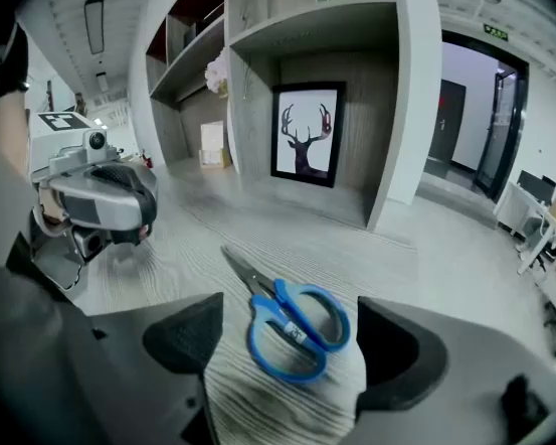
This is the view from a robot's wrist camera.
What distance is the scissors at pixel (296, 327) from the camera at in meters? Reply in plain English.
About 0.094 m from the camera.
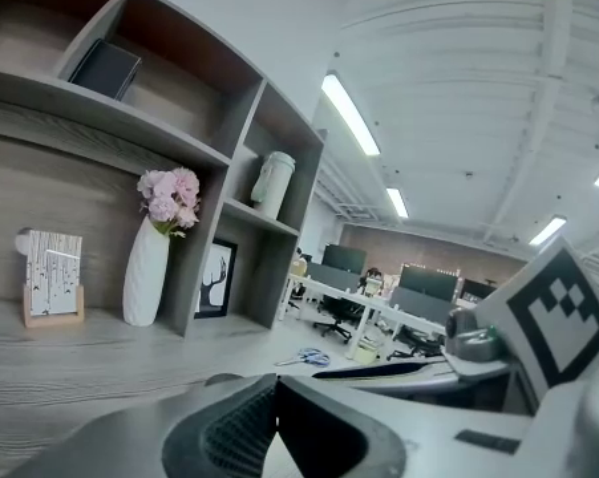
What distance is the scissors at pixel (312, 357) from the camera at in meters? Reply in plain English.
About 0.383 m from the camera.
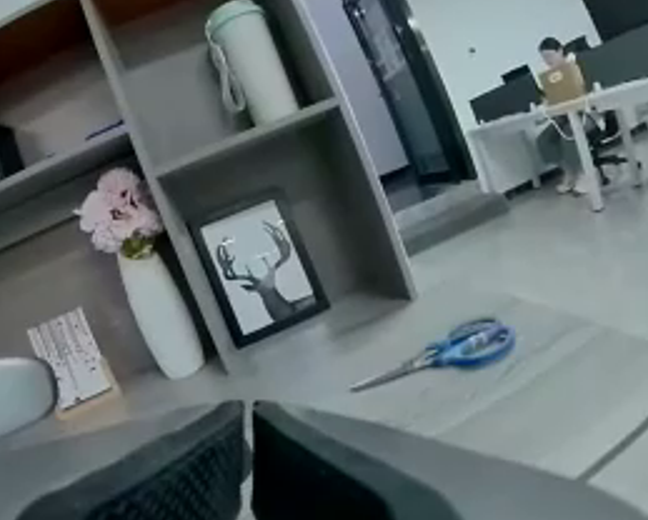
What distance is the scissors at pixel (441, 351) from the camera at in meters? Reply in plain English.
About 0.353 m from the camera.
